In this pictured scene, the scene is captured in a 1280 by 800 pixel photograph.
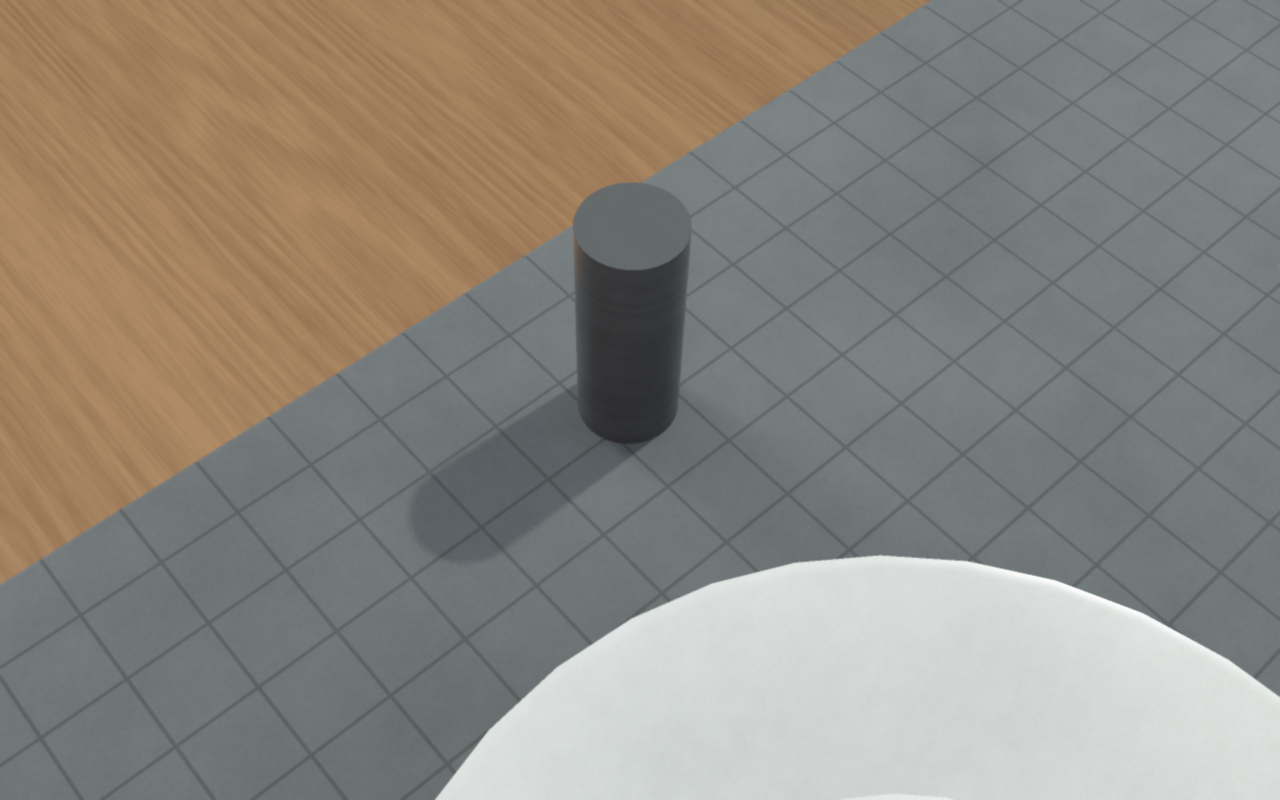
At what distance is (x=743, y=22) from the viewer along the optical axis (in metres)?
1.359

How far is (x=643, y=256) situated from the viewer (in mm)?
276

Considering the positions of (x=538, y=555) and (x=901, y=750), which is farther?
(x=538, y=555)

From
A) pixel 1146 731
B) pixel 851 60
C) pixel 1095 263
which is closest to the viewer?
pixel 1146 731

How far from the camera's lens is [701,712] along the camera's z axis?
27.2 centimetres

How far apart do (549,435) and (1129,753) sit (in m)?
0.144

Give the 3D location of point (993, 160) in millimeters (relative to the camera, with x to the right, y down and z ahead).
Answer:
(99, -67, 383)

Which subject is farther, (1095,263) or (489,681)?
(1095,263)

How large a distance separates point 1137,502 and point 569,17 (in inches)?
44.49

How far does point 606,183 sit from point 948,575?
0.976 m

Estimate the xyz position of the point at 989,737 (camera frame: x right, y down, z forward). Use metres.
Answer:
(0.070, 0.068, 0.275)

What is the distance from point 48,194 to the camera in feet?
3.951

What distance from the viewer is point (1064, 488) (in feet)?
1.051

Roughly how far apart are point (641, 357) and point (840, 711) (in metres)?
0.085

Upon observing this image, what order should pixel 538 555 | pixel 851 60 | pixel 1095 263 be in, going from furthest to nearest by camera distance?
1. pixel 851 60
2. pixel 1095 263
3. pixel 538 555

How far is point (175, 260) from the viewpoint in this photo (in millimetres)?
1163

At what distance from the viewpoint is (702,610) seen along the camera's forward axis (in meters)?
0.277

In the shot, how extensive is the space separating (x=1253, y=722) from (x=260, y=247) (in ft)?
3.372

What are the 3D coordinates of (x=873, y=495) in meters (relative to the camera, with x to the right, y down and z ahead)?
(0.054, 0.022, 0.318)

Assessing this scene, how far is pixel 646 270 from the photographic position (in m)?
0.275

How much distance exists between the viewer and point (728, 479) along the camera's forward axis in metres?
0.320
